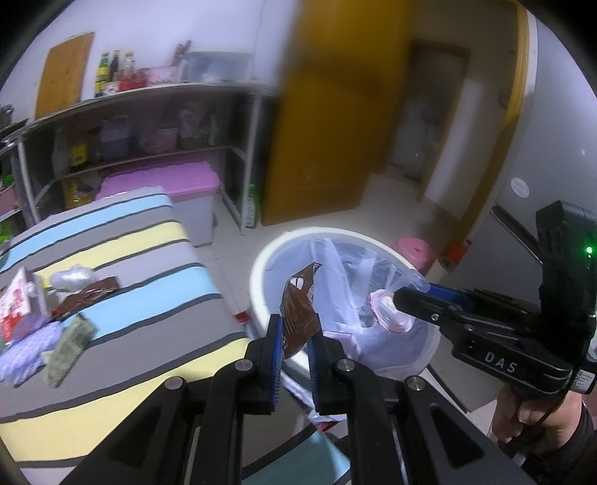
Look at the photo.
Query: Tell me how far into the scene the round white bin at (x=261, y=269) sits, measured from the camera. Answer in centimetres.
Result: 25.5cm.
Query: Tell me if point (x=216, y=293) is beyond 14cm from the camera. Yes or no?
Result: Yes.
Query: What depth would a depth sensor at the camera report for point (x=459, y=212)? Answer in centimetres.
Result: 194.2cm.
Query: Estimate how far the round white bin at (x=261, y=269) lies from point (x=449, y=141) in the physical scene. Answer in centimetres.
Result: 252.1cm.
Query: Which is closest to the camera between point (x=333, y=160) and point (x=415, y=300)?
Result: Point (x=415, y=300).
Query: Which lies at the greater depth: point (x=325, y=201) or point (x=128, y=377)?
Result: Point (x=325, y=201).
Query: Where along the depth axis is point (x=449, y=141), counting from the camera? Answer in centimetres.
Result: 173.7cm.
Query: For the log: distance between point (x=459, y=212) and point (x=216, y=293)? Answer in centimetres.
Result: 255.7cm.
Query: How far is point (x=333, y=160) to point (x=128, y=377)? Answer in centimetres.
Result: 131.9cm.
